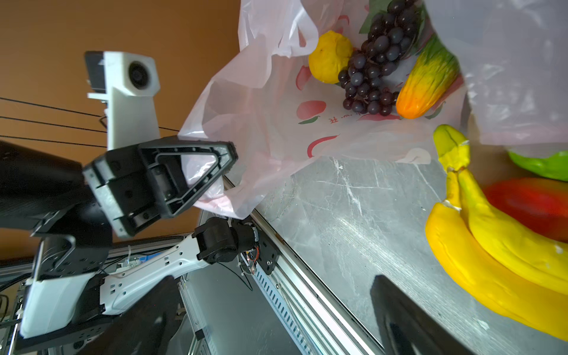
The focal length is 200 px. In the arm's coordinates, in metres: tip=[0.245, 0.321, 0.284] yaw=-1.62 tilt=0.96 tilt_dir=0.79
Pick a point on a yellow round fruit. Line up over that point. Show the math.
Yellow round fruit: pixel (330, 57)
Where the gripper would land: (414, 226)
Error right in the image: about -0.086 m
Error up in the image: about 0.251 m
Image right, in the arm's axes = (cos(yaw), sin(yaw)) = (cos(-1.62), sin(-1.62)) = (-0.049, -0.999)
Image up, in the arm's axes = (-sin(yaw), cos(yaw)) = (0.999, -0.049)
Move = error right * image right + error up * image up = -0.086 * (-0.049, -0.999) + 0.251 * (0.999, -0.049) = (0.255, 0.074) m
New position = tip + move = (0.245, 0.321) + (0.255, 0.074) = (0.500, 0.395) m
Distance to move = sqrt(0.255^2 + 0.074^2) = 0.266 m
Already lined up (within 0.02 m)? 0.266 >= 0.02, so no
